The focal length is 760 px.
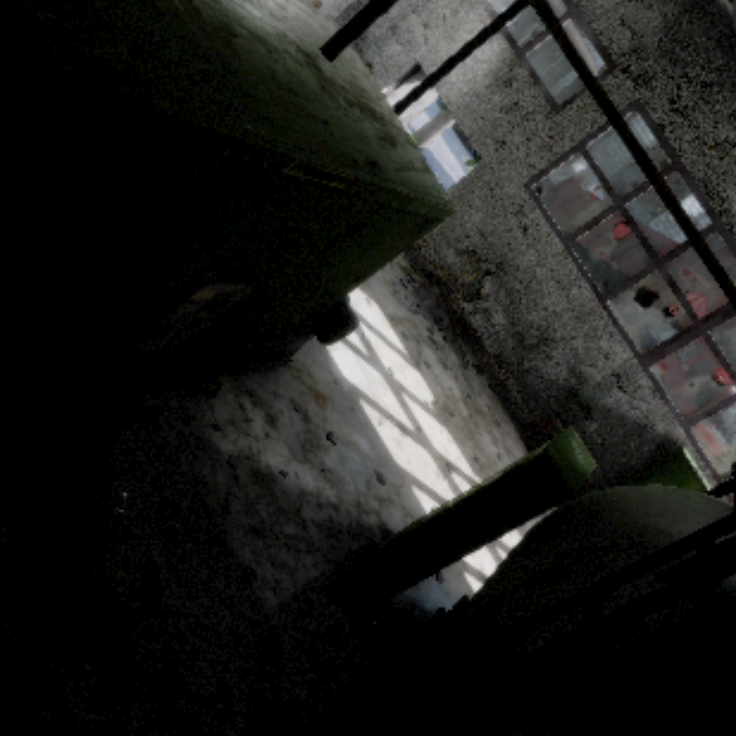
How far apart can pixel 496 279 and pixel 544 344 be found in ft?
5.08

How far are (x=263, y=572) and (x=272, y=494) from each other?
936 millimetres

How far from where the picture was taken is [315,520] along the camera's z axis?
307 inches

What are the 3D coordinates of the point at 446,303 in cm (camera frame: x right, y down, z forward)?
(158, -125, 1508)

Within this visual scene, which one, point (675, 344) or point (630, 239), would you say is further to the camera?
point (630, 239)

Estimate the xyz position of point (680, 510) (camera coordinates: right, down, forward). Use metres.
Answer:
(2.83, 1.30, 6.64)

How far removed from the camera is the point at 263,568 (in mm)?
6804

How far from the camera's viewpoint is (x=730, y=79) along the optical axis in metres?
12.6

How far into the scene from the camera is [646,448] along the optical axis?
44.7ft

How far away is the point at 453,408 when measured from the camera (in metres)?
12.5

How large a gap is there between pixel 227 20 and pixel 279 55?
501 mm

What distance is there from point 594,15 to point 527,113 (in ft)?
6.48

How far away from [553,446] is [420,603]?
8.79 ft

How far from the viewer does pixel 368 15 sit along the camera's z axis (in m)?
5.74

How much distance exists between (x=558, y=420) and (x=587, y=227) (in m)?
3.64

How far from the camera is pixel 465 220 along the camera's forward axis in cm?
1477

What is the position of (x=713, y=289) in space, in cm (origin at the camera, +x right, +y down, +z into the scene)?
(939, -212, 2005)

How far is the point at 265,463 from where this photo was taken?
7.70 metres

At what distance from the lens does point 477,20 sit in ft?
47.1

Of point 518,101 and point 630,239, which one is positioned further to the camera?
point 630,239
